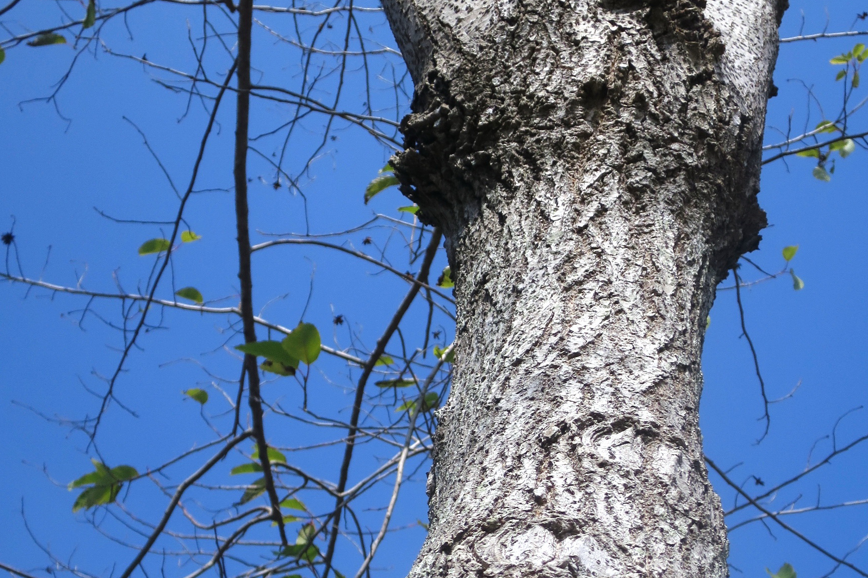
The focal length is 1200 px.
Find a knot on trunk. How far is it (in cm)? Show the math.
Location: (586, 94)
Edges: (414, 94), (735, 100)
Apparent span = √((735 − 414)² + (100 − 94)²) = 321 px
Actual span ≈ 33.0 cm
Distance from the camera = focal length × actual span / apparent span = 1200 × 33.0 / 321 = 123.4 cm
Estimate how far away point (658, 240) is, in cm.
114.5
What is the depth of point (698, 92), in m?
1.233
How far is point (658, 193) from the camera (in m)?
1.169
